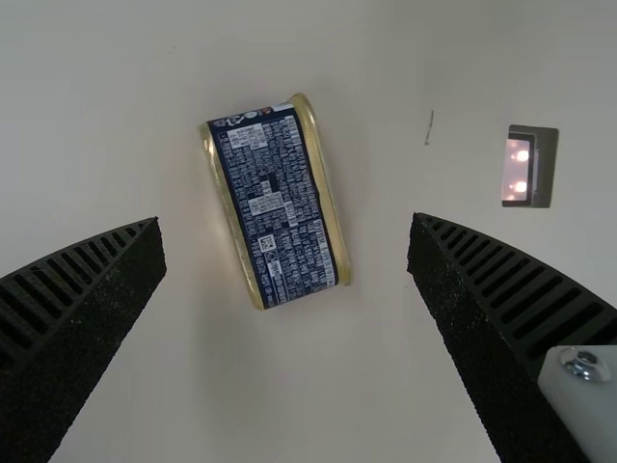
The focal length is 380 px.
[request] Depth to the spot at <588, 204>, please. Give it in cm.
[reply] ~31.8 cm
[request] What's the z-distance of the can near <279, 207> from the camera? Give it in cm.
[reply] ~17.5 cm
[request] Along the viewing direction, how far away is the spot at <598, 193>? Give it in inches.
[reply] ~12.6 in
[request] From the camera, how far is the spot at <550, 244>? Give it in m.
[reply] ~0.310 m
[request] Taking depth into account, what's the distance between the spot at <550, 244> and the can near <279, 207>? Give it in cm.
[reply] ~25.4 cm
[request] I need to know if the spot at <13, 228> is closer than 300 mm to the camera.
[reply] yes
